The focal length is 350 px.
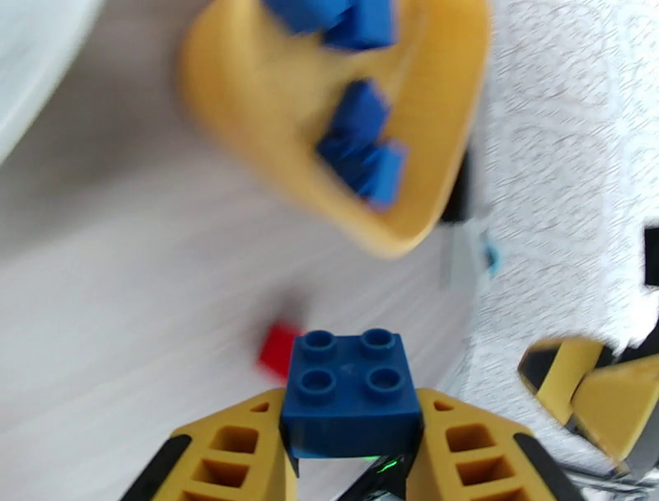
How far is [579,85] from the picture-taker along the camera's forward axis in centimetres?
36.9

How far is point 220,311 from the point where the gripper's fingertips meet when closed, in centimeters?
10.5

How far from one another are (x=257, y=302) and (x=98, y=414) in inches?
4.45

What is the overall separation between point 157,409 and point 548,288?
1.896 feet

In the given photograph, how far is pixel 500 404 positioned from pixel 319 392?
0.71m

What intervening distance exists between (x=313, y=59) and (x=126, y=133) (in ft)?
0.37

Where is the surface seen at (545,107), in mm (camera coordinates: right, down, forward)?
(313, -208, 418)

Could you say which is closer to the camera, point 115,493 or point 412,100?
point 115,493

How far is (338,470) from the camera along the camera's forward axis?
326 mm

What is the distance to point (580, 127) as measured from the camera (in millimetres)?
393

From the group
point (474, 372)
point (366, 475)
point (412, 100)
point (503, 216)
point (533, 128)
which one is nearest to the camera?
point (412, 100)

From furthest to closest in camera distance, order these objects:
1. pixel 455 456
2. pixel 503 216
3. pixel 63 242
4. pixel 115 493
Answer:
pixel 503 216, pixel 115 493, pixel 63 242, pixel 455 456

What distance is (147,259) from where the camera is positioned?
0.13 meters

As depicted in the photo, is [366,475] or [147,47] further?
[366,475]

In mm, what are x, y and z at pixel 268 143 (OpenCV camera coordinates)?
(-20, -29, 95)

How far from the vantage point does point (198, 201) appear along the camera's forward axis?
0.489 feet

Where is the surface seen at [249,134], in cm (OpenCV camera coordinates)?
(-2.8, -3.5, 10.2)

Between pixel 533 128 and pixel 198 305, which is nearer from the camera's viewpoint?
pixel 198 305

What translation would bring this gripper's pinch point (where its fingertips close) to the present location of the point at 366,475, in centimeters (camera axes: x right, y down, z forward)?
(3.4, 26.0, 29.5)

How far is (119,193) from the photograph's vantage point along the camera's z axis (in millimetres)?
117

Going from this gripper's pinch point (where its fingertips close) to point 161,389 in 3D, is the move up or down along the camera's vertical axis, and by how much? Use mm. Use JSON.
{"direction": "down", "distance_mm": 25}

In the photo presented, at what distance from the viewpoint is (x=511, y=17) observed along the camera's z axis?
393mm

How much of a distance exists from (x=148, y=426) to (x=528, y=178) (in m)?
0.56

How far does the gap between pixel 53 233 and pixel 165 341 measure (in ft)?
0.25

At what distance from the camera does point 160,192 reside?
0.13 m

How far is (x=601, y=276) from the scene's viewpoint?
0.43 meters

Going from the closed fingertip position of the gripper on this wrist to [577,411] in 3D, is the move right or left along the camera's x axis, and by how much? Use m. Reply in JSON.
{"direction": "right", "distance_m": 0.090}
